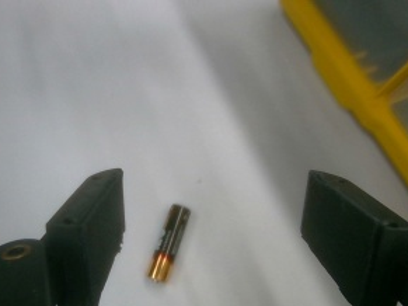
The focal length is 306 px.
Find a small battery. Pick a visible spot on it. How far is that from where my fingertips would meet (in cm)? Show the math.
Where the fingertips would meet: at (210, 186), depth ≈ 11.2 cm
Small battery: at (170, 243), depth ≈ 18.9 cm
Forward = object depth - fingertip depth = 18.9 - 11.2 = 7.7 cm
Right of the fingertips ≈ -1.8 cm
Down from the fingertips ≈ 4.0 cm
Distance = √(forward² + right² + down²) = √(7.7² + (-1.8)² + 4.0²) = 8.9 cm
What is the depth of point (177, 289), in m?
0.190
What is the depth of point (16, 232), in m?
0.197
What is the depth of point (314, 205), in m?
0.095
